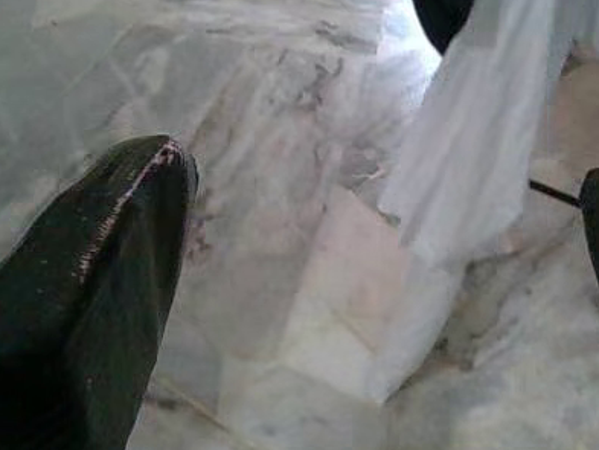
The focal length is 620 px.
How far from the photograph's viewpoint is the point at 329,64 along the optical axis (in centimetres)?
148.1

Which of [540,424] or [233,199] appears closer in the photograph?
[540,424]

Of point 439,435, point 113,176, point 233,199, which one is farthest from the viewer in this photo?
point 233,199

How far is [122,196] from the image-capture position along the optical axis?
3.01 inches

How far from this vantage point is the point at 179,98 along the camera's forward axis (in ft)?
4.445

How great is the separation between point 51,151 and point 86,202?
123.4 cm

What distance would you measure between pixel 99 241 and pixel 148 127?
126.1 cm

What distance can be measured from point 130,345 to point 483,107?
1.536 ft

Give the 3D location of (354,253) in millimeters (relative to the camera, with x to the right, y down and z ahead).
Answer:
(97, 49, 1082)

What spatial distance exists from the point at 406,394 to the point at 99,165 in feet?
2.899

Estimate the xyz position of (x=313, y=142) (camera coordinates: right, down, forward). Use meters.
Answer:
(0.030, -0.172, 1.276)

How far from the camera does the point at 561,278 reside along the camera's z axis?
106.4cm

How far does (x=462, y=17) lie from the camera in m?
0.457

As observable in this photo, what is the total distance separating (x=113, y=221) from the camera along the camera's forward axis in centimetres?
7.2

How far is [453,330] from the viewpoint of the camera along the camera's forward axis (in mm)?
985

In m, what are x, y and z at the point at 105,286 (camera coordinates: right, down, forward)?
(-0.020, 0.006, 0.068)

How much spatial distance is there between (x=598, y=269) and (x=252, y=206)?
1.060 meters

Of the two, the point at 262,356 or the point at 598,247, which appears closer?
the point at 598,247

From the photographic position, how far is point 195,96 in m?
1.363

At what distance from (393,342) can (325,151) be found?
522 mm

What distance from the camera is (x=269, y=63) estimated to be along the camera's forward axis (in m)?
1.470

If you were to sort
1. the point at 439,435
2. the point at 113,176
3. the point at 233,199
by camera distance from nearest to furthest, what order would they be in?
the point at 113,176
the point at 439,435
the point at 233,199

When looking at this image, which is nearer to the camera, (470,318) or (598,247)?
(598,247)
